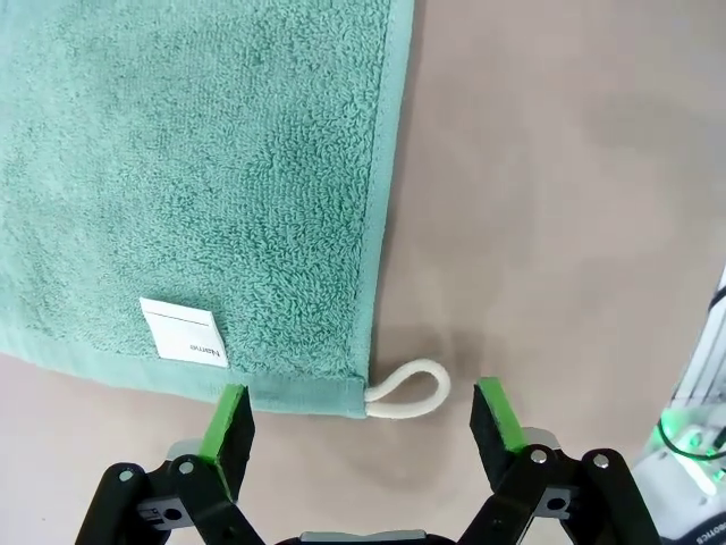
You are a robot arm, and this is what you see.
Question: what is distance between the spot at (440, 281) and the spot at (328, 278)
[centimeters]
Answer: About 3.8 centimeters.

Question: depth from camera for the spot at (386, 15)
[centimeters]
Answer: About 10.8 centimeters.

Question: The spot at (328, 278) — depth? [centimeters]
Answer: About 13.9 centimeters.

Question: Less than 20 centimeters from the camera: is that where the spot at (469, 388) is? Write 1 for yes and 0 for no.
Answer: 1

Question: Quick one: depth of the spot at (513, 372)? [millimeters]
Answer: About 152 millimeters.

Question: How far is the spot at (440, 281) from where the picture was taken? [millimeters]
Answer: About 139 millimeters.

